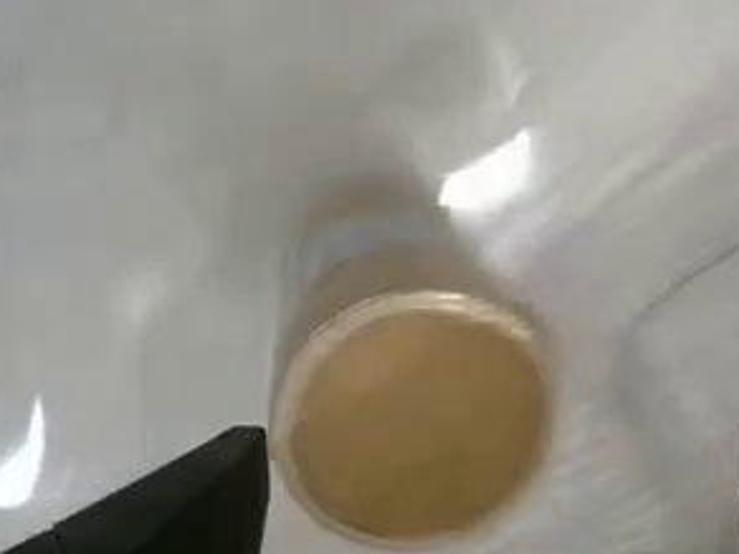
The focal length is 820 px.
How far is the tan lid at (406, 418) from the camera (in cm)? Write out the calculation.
Physical span ≈ 5.4 cm
Opposite edges: (277, 418), (547, 418)
Span in pixels = 547 − 277 = 270 px
Depth = focal length × physical span ÷ span in pixels = 820 × 5.4 ÷ 270 = 16.4 cm
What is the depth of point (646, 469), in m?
0.310
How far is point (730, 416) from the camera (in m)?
0.307
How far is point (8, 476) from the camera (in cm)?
27.3
